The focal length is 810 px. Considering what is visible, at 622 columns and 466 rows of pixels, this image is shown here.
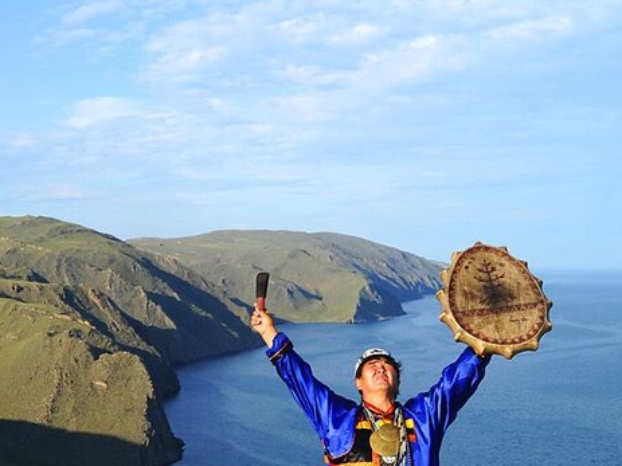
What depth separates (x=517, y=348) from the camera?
25.0ft

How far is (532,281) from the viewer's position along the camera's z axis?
815 centimetres

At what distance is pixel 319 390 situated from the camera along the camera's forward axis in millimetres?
7782

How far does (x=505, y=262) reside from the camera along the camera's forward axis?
8307 mm

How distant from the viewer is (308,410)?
7494mm

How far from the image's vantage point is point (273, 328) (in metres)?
7.64

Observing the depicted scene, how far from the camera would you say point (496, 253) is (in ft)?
27.1

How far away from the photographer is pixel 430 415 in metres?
7.61

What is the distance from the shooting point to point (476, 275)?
814 centimetres
